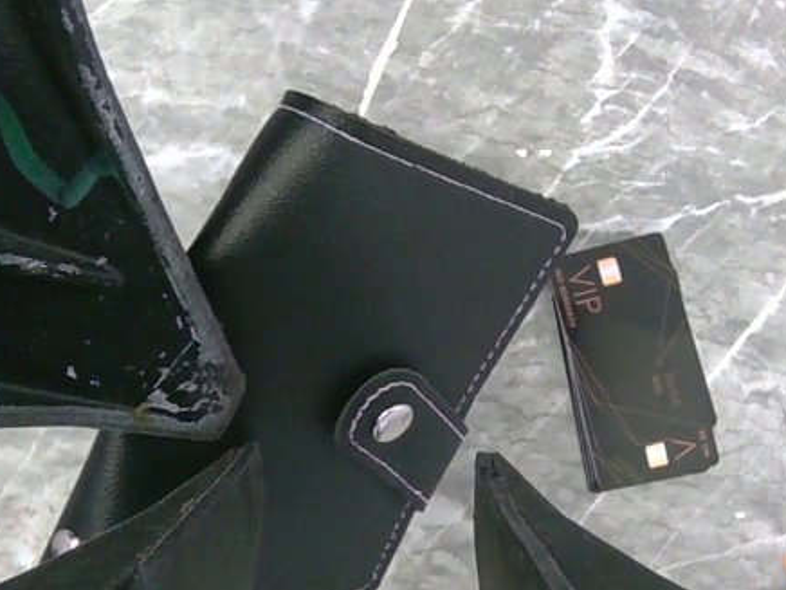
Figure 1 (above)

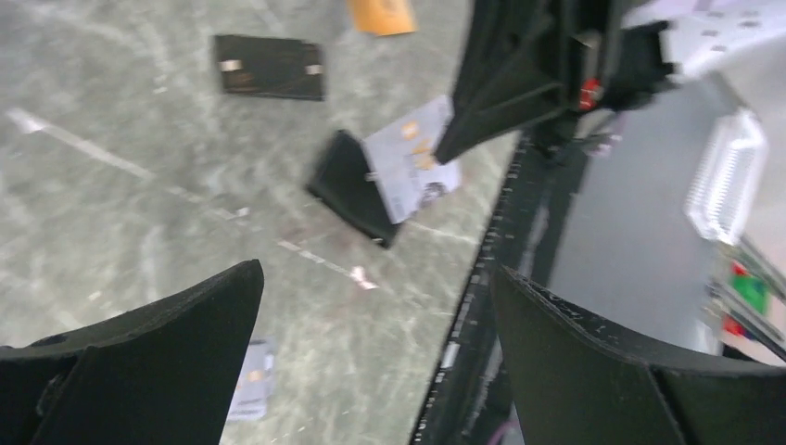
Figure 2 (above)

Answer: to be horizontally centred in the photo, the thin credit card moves right.
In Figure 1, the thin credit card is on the right.
